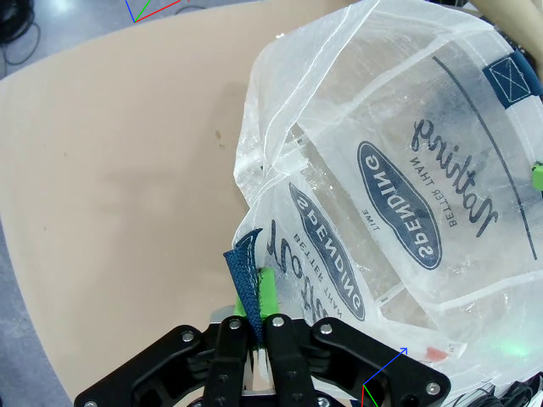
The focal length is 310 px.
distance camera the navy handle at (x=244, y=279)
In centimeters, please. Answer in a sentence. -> I'd estimate 12.9 centimetres.
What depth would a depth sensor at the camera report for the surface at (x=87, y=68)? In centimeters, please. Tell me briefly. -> Maybe 31.1 centimetres.
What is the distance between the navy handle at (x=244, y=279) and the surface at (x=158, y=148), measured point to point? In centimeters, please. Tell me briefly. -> roughly 25.6 centimetres
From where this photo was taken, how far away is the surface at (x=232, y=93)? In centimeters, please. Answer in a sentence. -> It's roughly 34.3 centimetres from the lens.
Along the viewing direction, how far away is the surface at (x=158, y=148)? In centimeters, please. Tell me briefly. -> 33.3 centimetres.
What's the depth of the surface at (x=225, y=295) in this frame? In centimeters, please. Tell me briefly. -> 35.2 centimetres.
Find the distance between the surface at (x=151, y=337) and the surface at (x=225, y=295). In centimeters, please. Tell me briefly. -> roughly 11.1 centimetres
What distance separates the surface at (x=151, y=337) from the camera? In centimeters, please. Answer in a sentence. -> The depth is 33.9 centimetres.
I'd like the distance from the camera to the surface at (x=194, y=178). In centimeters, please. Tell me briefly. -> Depth: 34.2 centimetres.
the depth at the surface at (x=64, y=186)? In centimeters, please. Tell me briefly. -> Maybe 31.5 centimetres.
